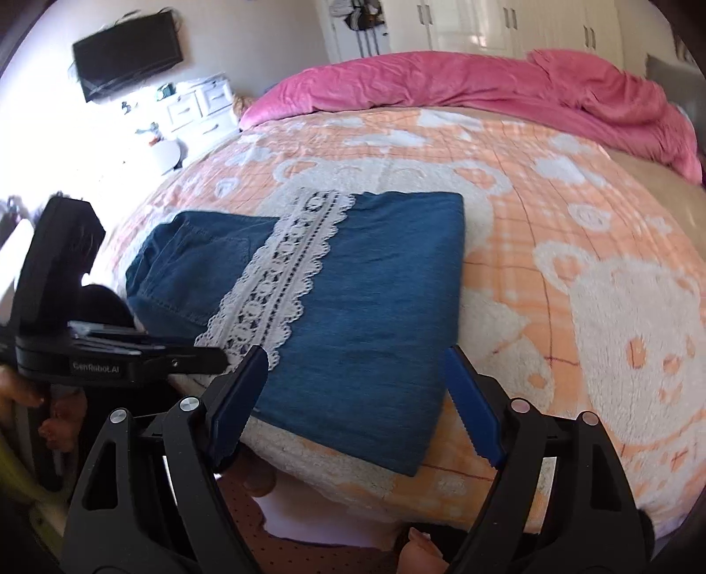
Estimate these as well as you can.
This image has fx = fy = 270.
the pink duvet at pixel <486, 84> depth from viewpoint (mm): 580
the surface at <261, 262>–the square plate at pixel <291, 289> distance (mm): Can't see any square plate.
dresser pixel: <199, 111>
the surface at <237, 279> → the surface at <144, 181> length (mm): 1414
